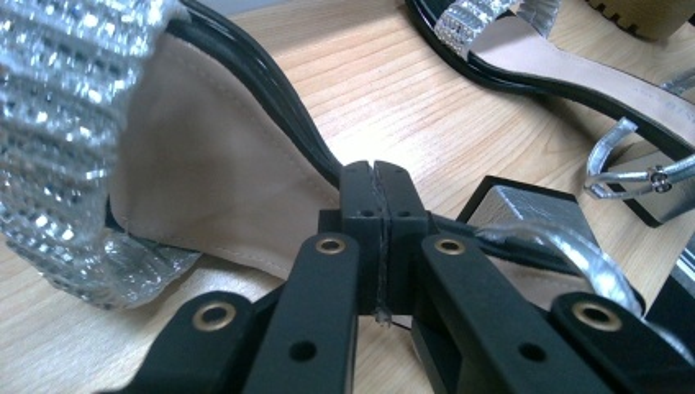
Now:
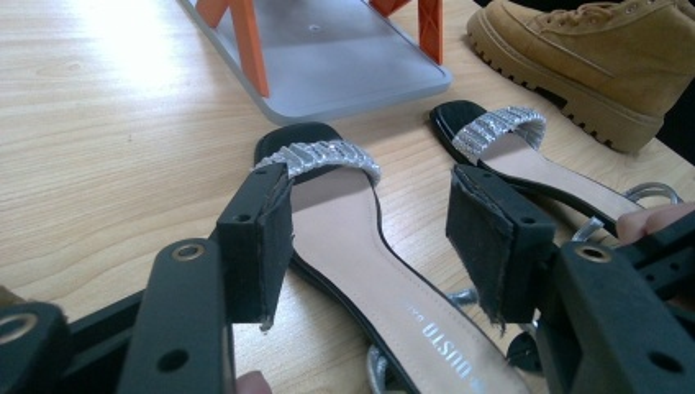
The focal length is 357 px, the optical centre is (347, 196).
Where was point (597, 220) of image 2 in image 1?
[628, 123]
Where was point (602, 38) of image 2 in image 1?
out of view
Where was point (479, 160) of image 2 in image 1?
[470, 52]
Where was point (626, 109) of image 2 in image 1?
out of view
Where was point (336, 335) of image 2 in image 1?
hidden
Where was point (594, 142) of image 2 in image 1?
[615, 28]
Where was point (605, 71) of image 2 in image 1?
out of view
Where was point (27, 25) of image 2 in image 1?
out of view
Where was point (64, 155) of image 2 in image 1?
out of view
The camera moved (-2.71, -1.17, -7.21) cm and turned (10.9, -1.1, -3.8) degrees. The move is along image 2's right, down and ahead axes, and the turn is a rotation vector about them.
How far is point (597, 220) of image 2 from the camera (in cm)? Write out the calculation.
In image 1: (628, 123)
Lens distortion: small
With the camera's turn undone = (628, 123) rotated by (-10.9, 1.1, 3.8) degrees = (637, 210)
Disparity in x = 637 - 597 = 40 px
Pixels from centre = 637 - 347 = 290 px
Depth = (focal length · move right - pixels from centre · move ahead) / disparity = (357 · (-2.71) - 290 · (-7.21)) / 40 = (-967.47 - (-2090.9)) / 40 = 1123.43 / 40 = 28.1 cm
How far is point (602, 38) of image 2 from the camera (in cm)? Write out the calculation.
In image 1: out of view, so can't triangulate
Depth ≈ 39.8 cm
